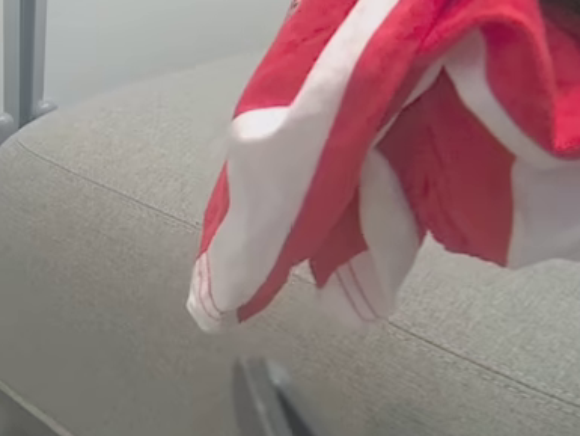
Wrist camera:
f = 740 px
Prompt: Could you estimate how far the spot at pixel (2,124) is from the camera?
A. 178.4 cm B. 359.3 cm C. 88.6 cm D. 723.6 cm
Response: C. 88.6 cm

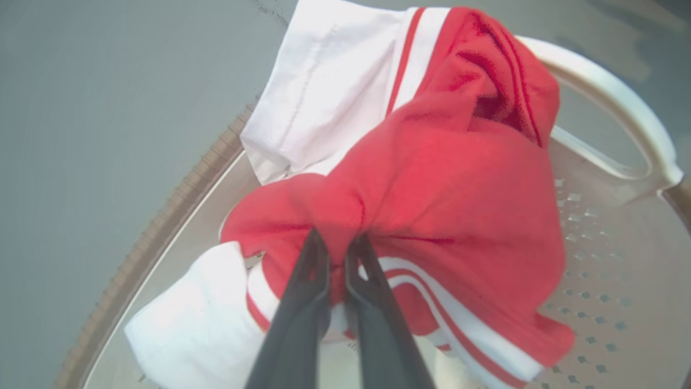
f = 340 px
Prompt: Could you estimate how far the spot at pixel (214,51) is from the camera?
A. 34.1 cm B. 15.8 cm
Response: A. 34.1 cm

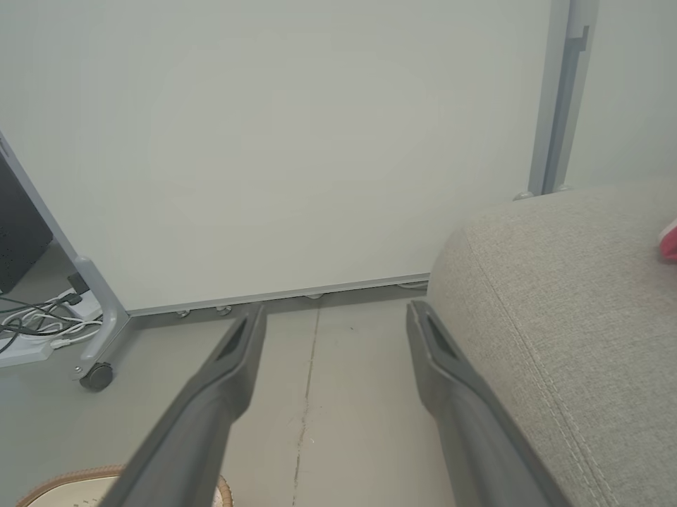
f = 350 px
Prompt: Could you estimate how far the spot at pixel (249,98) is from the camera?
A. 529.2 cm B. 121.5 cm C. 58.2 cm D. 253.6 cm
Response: C. 58.2 cm

